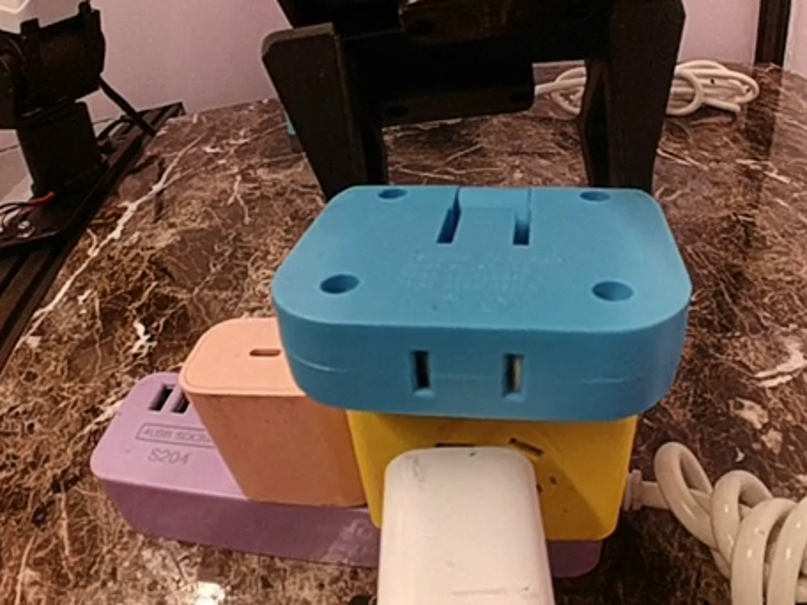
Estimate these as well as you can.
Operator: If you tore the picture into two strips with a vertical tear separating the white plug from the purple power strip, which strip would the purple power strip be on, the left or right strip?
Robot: left
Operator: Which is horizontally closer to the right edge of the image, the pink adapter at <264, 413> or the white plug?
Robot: the white plug
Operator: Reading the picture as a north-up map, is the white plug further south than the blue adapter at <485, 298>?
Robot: yes
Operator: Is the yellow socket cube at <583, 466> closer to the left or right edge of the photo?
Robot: right
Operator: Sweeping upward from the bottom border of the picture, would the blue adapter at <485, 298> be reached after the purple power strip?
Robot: yes
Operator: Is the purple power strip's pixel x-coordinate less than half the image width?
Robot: yes
